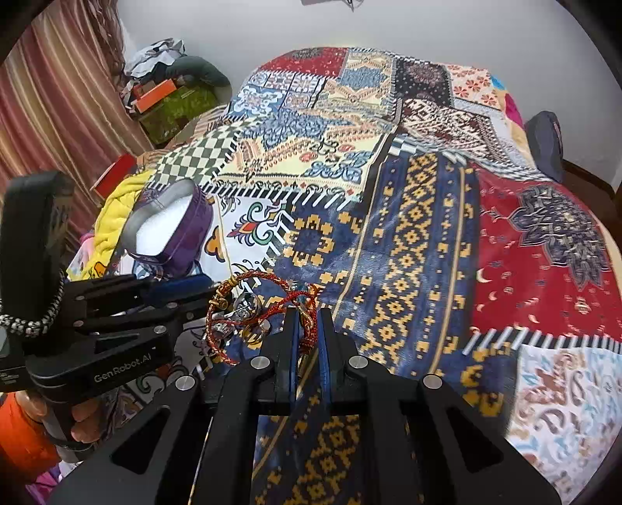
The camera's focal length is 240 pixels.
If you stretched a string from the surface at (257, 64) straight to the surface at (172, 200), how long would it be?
about 151.6cm
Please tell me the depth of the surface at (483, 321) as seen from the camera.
about 10.4cm
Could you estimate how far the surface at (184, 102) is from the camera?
about 119.5cm
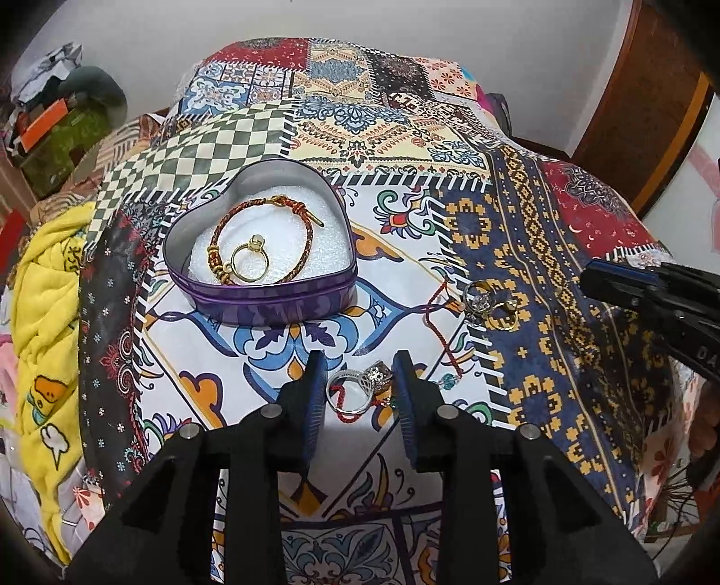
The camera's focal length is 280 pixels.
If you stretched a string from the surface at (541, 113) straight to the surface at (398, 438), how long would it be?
about 209.6cm
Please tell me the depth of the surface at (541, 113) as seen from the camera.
about 127.6cm
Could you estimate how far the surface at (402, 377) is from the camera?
about 9.8cm
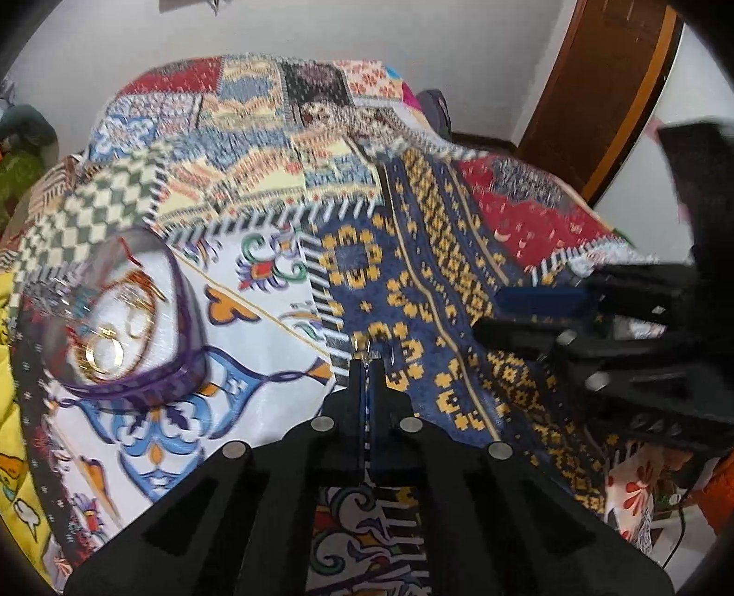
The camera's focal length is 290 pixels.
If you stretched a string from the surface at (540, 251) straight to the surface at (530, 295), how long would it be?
about 8.2cm
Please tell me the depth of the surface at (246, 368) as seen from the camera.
about 12.9cm
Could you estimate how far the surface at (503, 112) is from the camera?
about 152.9cm
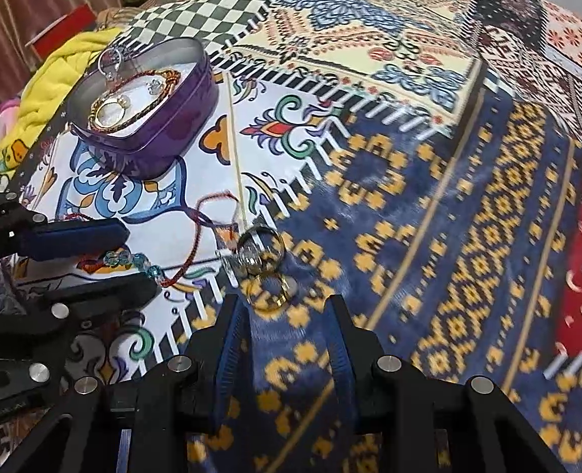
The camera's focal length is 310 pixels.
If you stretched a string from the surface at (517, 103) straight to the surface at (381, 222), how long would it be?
about 12.2cm
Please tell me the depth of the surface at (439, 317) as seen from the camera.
about 12.3cm
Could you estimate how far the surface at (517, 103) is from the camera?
about 14.2cm
